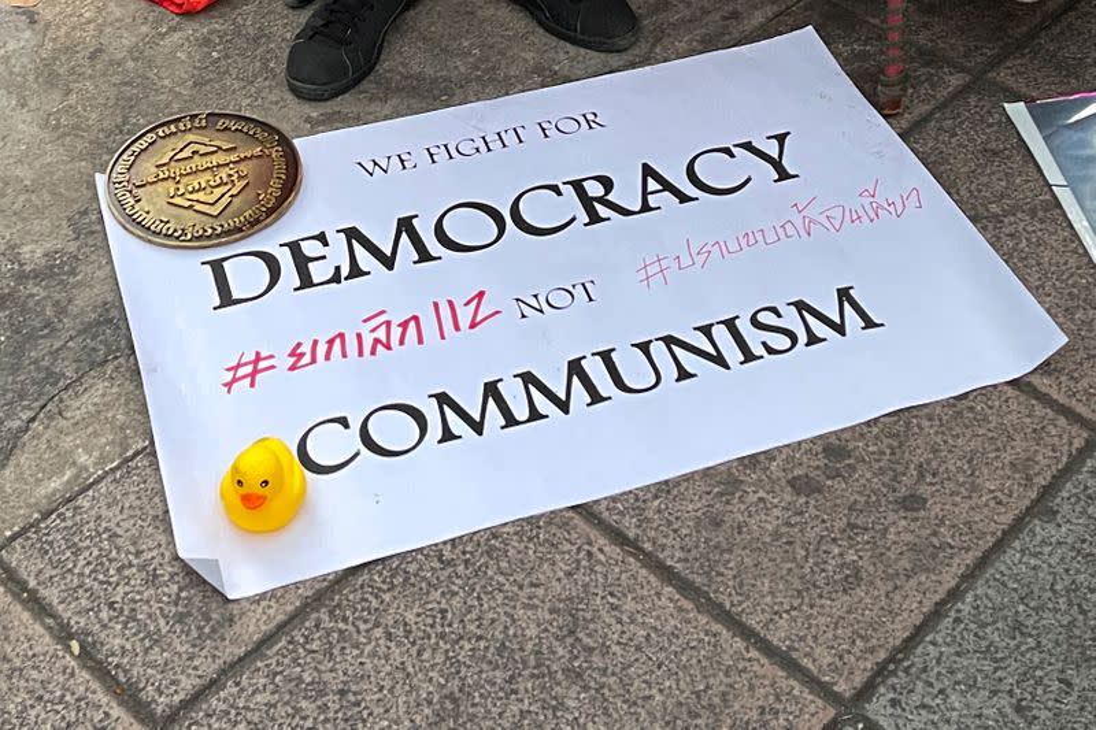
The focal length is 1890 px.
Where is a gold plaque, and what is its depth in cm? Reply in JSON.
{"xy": [203, 180], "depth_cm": 196.0}
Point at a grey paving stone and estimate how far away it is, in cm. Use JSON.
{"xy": [852, 523], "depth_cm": 166.0}
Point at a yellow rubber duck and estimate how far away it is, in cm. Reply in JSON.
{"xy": [263, 486], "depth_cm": 163.9}
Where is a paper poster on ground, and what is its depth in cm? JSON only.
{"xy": [563, 303], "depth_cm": 183.4}
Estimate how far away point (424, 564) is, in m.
1.649
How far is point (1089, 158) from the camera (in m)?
1.946
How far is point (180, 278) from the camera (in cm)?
187.0
